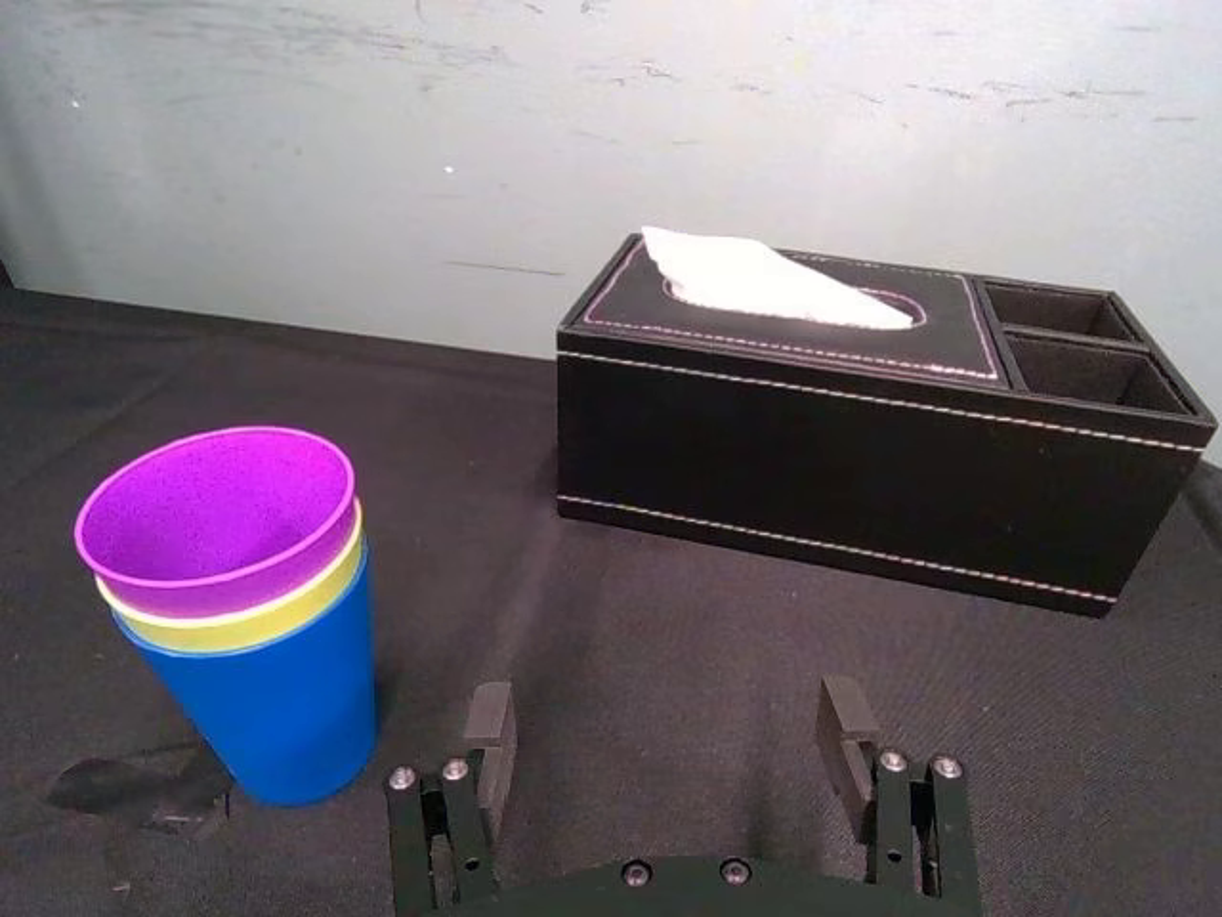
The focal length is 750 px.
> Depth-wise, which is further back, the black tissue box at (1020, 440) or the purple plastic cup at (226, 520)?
The black tissue box is farther.
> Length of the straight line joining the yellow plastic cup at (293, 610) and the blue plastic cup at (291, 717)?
Best guess: 0.039 m.
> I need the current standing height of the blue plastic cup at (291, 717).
I'd say 0.079 m.
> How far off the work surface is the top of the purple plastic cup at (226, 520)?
Its top is 0.105 m up.
